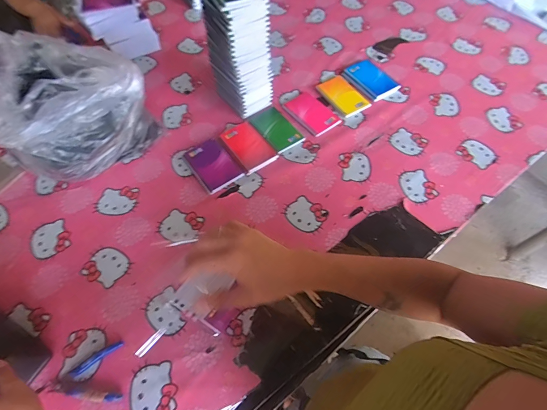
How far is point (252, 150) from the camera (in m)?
0.728
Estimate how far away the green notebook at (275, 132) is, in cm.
75.9
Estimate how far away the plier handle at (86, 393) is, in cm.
49.5
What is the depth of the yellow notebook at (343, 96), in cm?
81.1
